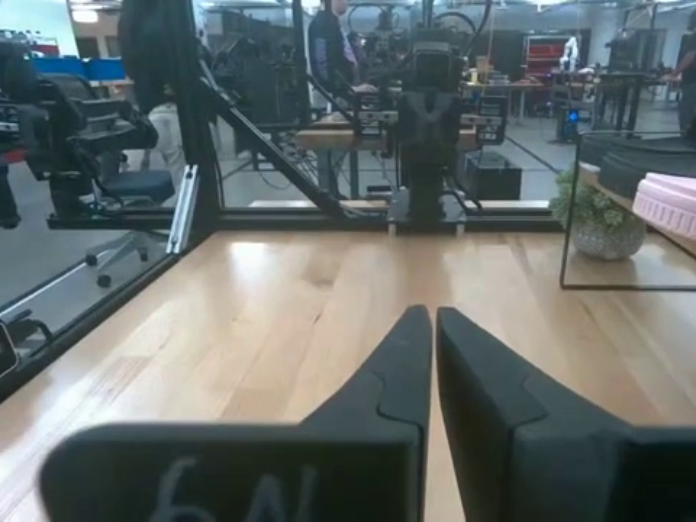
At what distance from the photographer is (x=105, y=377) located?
42.6 centimetres

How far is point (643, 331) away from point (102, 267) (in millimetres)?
667

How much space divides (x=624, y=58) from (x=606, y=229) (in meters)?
4.927

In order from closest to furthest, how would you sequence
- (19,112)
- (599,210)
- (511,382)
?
(511,382)
(599,210)
(19,112)

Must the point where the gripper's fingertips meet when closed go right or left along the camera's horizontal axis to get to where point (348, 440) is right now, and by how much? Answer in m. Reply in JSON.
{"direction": "left", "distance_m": 0.020}

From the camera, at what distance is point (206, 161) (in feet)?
2.506

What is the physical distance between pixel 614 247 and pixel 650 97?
16.131 feet

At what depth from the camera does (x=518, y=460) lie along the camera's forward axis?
61 mm

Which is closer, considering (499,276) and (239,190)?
(499,276)

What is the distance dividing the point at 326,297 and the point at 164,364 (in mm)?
185

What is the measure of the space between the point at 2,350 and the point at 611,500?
1.606 feet

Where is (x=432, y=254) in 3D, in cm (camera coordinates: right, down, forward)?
(12.0, -0.9, 66.0)

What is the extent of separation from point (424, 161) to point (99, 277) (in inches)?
18.28

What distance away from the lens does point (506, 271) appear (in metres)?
0.592

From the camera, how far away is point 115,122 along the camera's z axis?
0.883 meters

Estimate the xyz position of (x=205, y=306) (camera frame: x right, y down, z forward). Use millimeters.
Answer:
(-158, 51, 545)

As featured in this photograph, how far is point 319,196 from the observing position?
2.486 feet

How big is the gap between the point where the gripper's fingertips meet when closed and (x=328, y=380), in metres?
0.307

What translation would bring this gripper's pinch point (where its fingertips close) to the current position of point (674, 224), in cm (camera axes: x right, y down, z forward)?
(15.7, -3.8, 13.3)

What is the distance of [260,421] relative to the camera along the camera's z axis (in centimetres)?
36.0

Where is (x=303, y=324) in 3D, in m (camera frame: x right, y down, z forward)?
(-0.045, 0.065, 0.496)

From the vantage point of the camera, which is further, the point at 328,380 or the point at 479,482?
the point at 328,380

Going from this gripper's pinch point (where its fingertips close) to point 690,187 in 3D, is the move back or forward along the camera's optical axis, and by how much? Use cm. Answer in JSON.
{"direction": "forward", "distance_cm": 13.0}

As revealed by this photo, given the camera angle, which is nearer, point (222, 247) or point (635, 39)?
point (222, 247)

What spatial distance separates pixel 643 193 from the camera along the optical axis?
0.870 ft

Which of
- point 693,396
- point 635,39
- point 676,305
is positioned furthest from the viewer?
point 635,39

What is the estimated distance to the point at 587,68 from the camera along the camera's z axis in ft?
15.013
